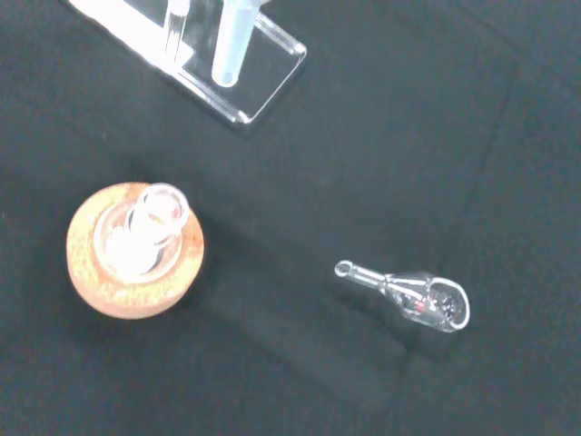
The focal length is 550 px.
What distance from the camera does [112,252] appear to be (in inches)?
12.80

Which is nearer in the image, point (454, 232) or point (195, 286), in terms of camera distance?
point (195, 286)

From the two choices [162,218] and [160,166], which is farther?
[160,166]

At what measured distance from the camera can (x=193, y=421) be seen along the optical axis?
1.101 feet

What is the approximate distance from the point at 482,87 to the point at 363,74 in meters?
0.129

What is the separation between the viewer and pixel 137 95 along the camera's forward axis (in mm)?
404

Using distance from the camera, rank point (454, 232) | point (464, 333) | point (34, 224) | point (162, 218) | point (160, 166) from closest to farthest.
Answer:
point (162, 218)
point (34, 224)
point (160, 166)
point (464, 333)
point (454, 232)

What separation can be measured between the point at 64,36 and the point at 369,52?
0.255m

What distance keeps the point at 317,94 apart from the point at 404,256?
15.2 centimetres

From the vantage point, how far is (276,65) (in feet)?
1.503

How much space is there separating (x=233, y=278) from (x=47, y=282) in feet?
0.377

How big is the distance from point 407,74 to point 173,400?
0.345 meters

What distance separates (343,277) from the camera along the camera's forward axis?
40.8cm

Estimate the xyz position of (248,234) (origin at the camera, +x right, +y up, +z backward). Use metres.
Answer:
(-0.032, -0.011, -0.393)

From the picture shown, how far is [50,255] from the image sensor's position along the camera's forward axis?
0.342 m

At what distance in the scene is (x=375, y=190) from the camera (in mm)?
447

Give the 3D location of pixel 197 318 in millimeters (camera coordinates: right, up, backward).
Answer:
(-62, -64, -359)

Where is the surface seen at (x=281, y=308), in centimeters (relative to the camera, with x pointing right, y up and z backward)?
(-0.8, -6.2, -38.2)

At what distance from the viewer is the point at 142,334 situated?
0.344 m

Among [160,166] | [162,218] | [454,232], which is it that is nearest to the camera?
[162,218]

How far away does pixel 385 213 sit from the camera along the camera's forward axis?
442mm

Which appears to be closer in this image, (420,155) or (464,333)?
(464,333)

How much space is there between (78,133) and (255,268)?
15.1 cm
